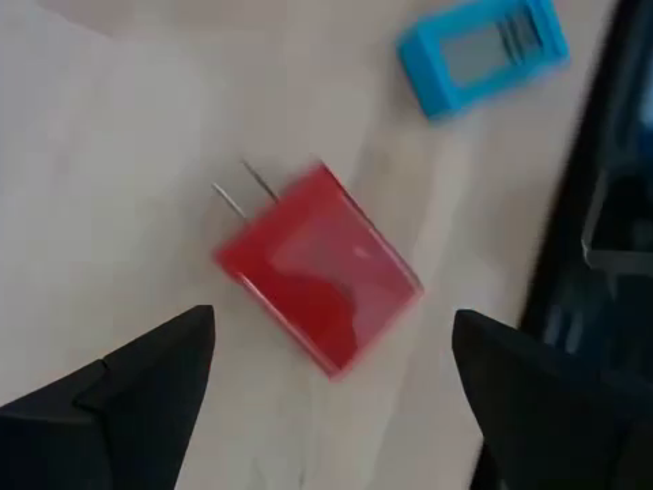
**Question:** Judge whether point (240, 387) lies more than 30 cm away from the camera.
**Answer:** no

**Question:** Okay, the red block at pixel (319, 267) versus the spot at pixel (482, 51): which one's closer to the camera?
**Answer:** Of the red block at pixel (319, 267) and the spot at pixel (482, 51), the lower depth value goes to the red block.

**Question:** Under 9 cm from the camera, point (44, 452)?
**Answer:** yes

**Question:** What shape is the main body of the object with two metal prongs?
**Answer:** Boxy, like a rectangular block

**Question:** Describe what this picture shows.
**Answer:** A red plug adapter with two metal prongs lies on a pale surface between two dark gripper fingers, with a small blue device with a grey screen above it and a dark, shiny object along the right side.

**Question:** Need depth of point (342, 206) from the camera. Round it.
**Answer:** From the lens, point (342, 206) is about 14 cm away.

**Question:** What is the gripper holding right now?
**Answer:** Nothing; its fingers are open

